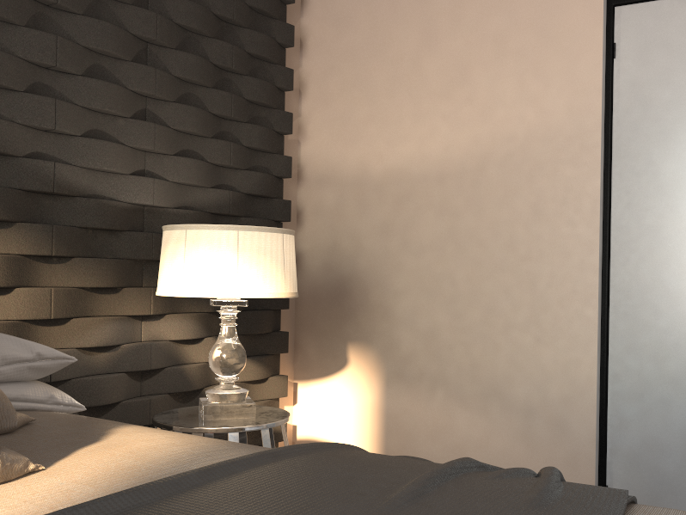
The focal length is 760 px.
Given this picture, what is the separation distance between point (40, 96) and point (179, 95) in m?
0.60

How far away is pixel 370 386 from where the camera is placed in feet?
11.2

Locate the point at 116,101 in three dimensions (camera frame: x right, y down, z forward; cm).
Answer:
(-77, -53, 271)

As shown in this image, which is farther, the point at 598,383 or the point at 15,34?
the point at 598,383

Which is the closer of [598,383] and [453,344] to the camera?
[598,383]

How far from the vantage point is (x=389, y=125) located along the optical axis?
11.2 ft

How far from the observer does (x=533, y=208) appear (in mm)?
3001

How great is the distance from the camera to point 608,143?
2873 millimetres

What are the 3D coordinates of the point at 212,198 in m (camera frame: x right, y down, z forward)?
(-0.51, -0.24, 3.11)

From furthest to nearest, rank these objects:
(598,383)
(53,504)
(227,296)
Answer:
1. (598,383)
2. (227,296)
3. (53,504)

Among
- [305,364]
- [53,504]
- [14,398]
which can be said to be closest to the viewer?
[53,504]

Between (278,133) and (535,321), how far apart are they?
1.43 metres

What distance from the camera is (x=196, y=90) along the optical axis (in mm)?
3069

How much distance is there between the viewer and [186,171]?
2.98 meters

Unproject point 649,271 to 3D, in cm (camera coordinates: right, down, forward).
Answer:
(117, 5, 278)

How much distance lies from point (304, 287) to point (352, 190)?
52 centimetres

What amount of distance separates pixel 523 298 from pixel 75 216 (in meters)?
1.68

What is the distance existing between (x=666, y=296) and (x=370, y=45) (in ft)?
5.66

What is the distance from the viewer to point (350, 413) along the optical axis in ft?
11.4

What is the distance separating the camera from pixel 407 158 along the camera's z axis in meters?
3.35

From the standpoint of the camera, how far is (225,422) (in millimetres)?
2475

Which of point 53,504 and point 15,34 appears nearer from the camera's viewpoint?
point 53,504

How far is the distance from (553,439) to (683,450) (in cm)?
49
